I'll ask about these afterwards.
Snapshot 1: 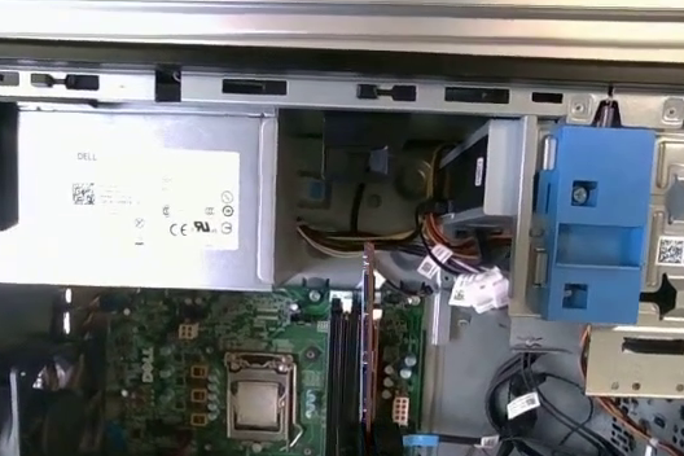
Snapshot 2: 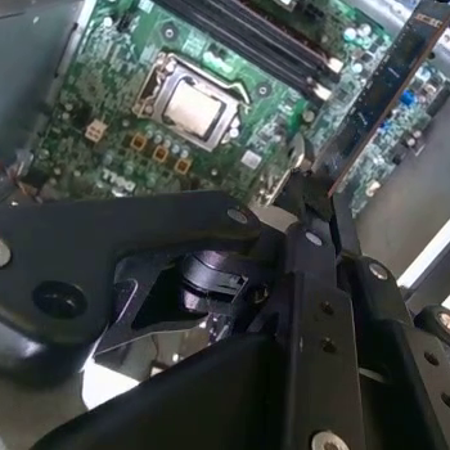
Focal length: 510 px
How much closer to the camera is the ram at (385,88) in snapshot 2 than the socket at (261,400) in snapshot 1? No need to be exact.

0.23 m

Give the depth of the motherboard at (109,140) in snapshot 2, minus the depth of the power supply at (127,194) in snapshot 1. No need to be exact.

0.16 m

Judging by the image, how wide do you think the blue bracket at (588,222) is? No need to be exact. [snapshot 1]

0.05 m

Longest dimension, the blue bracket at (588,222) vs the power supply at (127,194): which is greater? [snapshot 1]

the power supply

